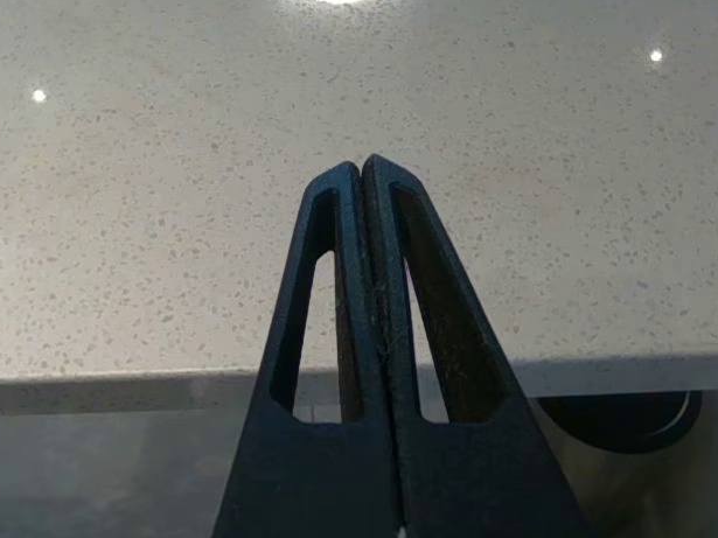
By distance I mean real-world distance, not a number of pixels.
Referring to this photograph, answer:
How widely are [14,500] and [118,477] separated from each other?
6.23 inches

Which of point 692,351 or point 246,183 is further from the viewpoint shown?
point 246,183

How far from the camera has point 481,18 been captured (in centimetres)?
49.1

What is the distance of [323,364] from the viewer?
1.045 ft

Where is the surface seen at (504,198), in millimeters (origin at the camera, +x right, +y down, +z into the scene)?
(76, -37, 397)

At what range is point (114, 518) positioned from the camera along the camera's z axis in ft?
3.618

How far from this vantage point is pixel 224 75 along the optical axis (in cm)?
45.8

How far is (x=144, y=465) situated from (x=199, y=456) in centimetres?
8.5

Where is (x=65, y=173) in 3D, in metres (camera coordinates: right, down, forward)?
(-0.167, -0.054, 0.408)

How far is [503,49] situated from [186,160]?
21.3 cm

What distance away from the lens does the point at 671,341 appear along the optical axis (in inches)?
13.75

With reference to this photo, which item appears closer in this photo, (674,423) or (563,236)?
(563,236)

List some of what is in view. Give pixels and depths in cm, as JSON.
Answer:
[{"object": "dark-grey bin", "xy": [621, 418], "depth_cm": 89.1}]

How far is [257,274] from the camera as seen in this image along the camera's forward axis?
1.203ft

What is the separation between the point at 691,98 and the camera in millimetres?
444

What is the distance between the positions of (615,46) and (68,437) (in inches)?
40.34

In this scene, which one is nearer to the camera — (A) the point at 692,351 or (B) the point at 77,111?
(A) the point at 692,351

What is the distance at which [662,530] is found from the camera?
1099mm
